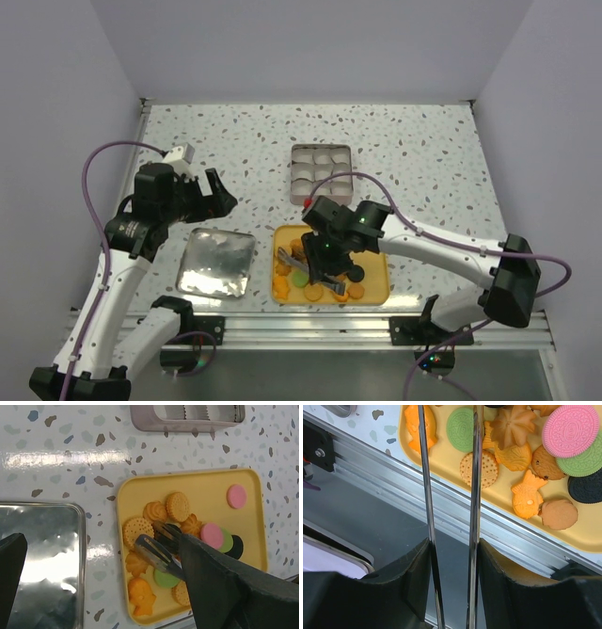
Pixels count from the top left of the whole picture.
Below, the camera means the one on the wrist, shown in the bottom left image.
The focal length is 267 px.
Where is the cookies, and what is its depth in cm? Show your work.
Location: (176, 507)
Endpoints: (173, 493), (182, 521)
Apparent size = √((182 − 173)² + (521 − 493)²) = 29 px
True size ≈ 4.6 cm
Distance = focal length × true size / apparent size = 267 × 4.6 / 29 = 42.4 cm
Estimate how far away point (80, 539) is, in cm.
35.9
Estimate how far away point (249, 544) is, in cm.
49.9
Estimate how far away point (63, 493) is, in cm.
35.3
